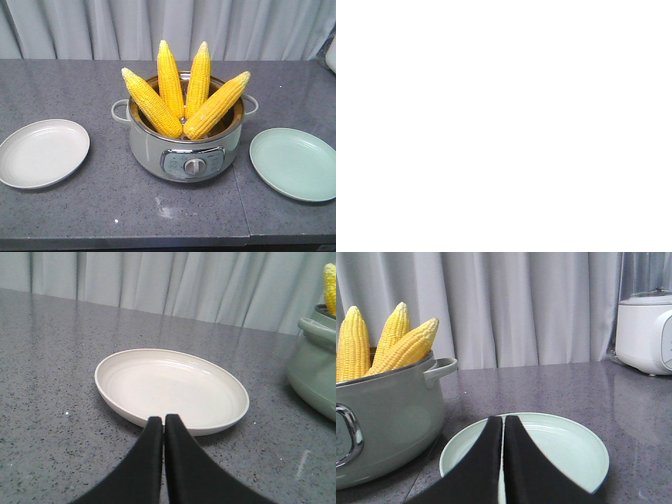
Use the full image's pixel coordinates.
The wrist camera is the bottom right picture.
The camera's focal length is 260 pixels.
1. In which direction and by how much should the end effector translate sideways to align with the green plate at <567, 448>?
right: 8cm
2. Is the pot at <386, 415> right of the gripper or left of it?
left
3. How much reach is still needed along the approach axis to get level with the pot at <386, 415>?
16cm
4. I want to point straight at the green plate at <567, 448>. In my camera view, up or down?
down
